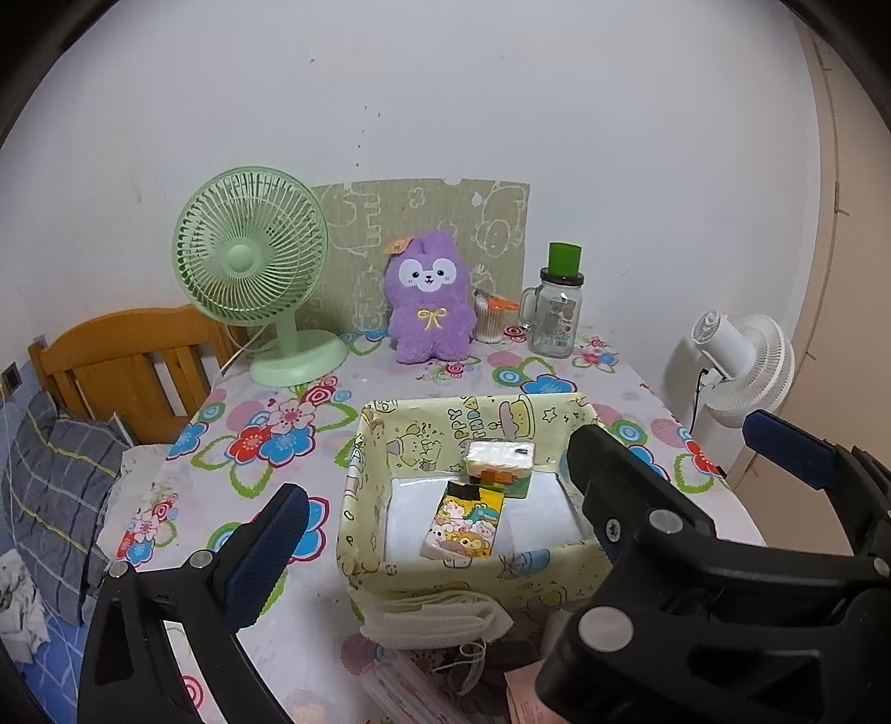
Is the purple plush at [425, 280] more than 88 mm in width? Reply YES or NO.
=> YES
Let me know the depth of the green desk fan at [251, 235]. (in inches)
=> 12.7
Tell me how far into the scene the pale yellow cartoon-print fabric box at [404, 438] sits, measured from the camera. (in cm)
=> 29.5
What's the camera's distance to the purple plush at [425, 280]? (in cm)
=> 50.9
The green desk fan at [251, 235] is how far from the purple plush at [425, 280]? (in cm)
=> 26.9
